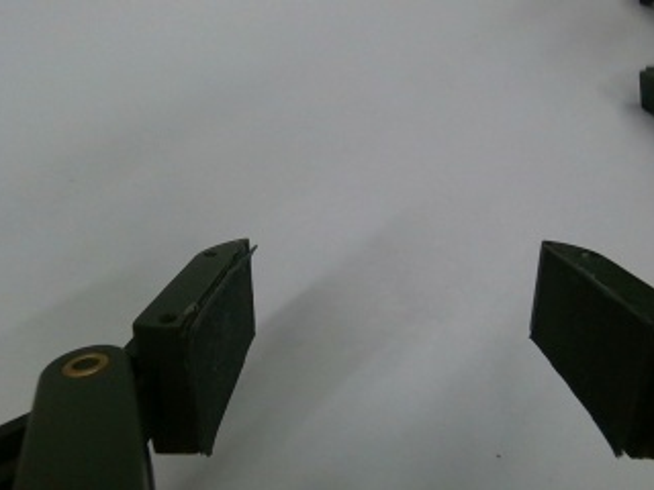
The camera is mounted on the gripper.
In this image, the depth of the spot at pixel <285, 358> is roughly 13.2 cm.
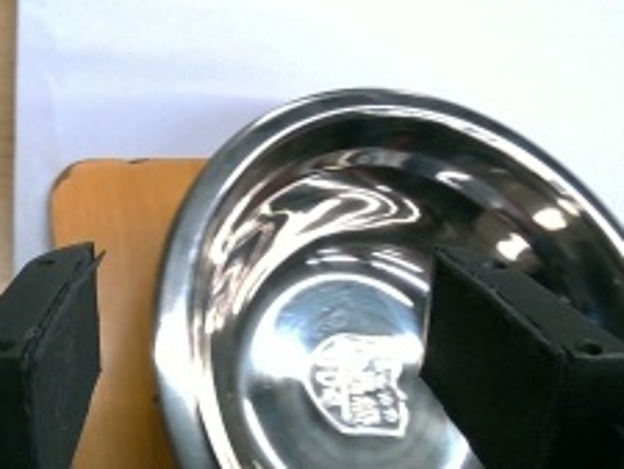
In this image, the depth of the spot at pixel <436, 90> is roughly 25.2 cm.
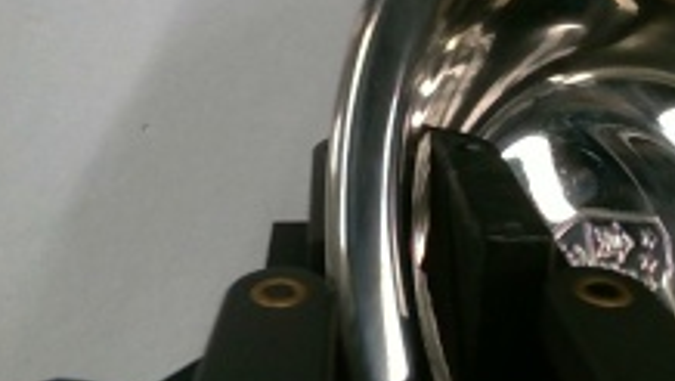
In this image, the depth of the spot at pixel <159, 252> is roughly 11.6 cm.
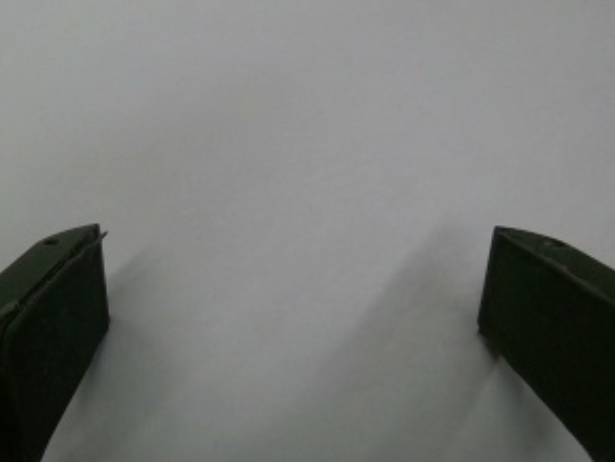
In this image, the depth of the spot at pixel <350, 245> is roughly 11.2 cm.
